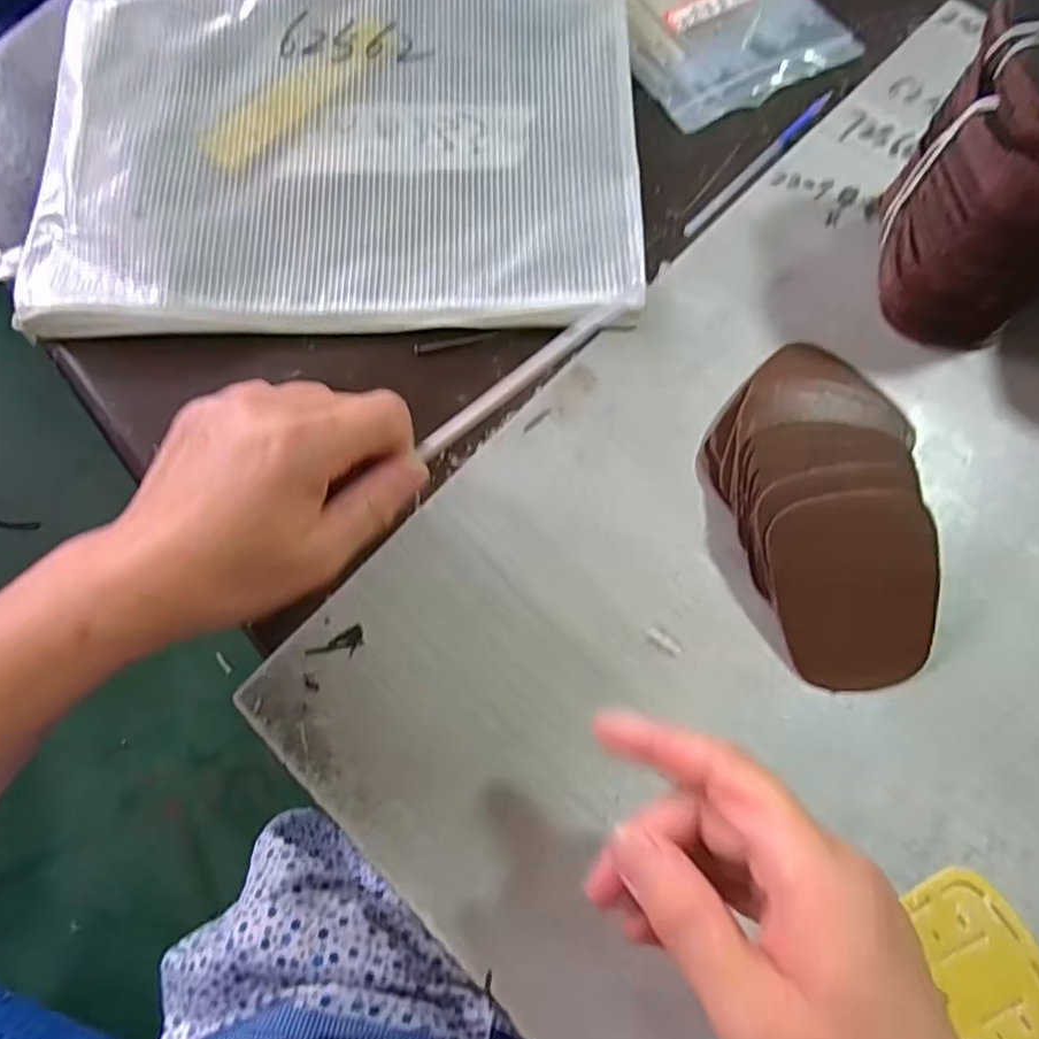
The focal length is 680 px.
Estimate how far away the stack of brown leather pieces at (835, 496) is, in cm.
30.0
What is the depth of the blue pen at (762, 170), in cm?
37.3
